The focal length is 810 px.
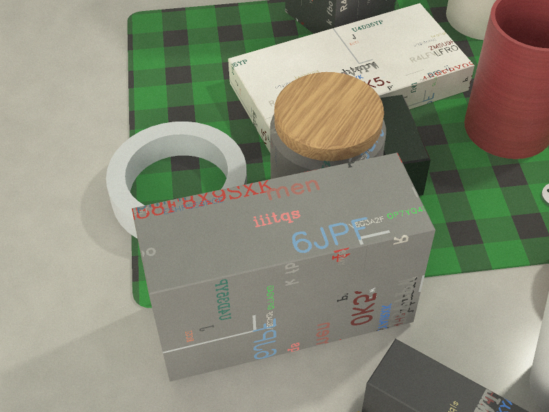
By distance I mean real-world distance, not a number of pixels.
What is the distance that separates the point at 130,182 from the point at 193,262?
0.612 feet

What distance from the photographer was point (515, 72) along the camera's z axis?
22.69 inches

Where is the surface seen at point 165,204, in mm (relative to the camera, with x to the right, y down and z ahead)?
(-64, -1, 480)

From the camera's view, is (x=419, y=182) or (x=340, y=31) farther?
(x=340, y=31)

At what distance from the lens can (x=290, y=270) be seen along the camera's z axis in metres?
0.460

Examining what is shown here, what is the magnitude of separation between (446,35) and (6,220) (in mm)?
388

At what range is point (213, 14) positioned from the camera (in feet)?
2.478

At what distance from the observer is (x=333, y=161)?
52.5 cm

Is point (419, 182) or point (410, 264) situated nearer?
point (410, 264)

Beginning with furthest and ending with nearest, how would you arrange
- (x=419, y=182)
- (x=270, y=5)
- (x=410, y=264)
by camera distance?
(x=270, y=5) → (x=419, y=182) → (x=410, y=264)

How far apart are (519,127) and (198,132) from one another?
24.3 centimetres

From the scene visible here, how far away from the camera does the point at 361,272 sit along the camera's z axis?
1.579ft

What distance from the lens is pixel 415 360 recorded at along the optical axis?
487mm

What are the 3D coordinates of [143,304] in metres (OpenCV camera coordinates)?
(-0.090, 0.068, 0.559)

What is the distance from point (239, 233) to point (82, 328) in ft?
0.504

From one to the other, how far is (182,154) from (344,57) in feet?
0.514

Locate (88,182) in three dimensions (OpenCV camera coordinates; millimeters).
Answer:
(-144, -18, 631)

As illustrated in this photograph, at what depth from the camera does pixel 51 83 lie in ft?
2.304

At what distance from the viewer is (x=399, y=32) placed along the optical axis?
2.270 feet

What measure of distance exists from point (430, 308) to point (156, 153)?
0.790ft

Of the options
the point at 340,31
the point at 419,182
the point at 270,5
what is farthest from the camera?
the point at 270,5

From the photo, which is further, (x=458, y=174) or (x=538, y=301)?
(x=458, y=174)

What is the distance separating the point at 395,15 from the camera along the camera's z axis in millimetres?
706
